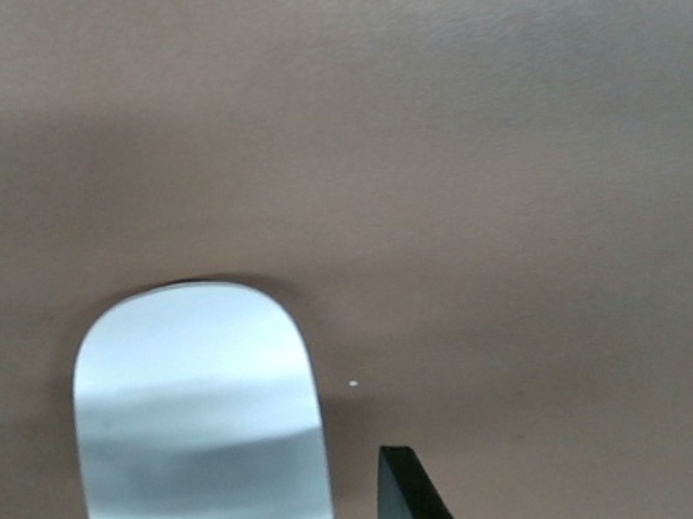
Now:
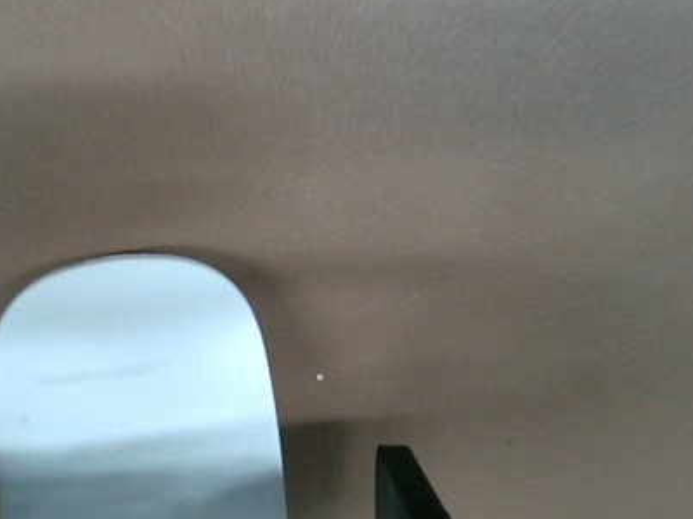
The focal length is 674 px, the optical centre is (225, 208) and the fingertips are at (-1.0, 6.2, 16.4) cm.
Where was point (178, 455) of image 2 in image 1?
[234, 453]
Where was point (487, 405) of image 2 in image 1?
[498, 404]
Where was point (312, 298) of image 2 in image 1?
[345, 312]
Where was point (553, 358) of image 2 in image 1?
[555, 361]
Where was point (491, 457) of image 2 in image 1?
[503, 450]
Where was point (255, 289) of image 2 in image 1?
[297, 309]
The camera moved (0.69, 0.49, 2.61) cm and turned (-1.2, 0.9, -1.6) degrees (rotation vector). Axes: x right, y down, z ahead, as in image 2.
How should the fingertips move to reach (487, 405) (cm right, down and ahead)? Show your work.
Match in image 1: (498, 404)
Lens distortion: small, but the parallax is too slight for a reliable depth
Estimated depth ≈ 15.9 cm
Right of the camera = (x - centre x) · depth / focal length = (487 - 225) · 15.9 / 674 = 6.2 cm
Down from the camera = (y - centre y) · depth / focal length = (405 - 208) · 15.9 / 674 = 4.6 cm
From the fingertips = (right, down, depth) - fingertips = (6.2, 4.6, 15.9) - (-1.0, 6.2, 16.4) = (7.2, -1.6, -0.5) cm
Is that point where the fingertips would close? no
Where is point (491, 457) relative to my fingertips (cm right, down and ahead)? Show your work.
Match in image 1: (503, 450)
Lens distortion: small
Without the rotation = (503, 450) rotated by (1.2, -0.9, 1.6) degrees = (482, 440)
Shift in y = 440 - 457 = -17 px
Pixels from centre = 440 - 208 = 232 px
Depth = (focal length · move down - pixels from centre · move ahead) / shift = (674 · 0.49 - 232 · 2.61) / (-17) = (330.26 - 605.52) / (-17) = -275.26 / (-17) = 16.2 cm
Right of the camera = (x - centre x) · depth / focal length = (491 - 225) · 16.2 / 674 = 6.4 cm
Down from the camera = (y - centre y) · depth / focal length = (457 - 208) · 16.2 / 674 = 6.0 cm
From the fingertips = (right, down, depth) - fingertips = (6.4, 6.0, 16.2) - (-1.0, 6.2, 16.4) = (7.4, -0.2, -0.2) cm
Is that point where the fingertips would close? no
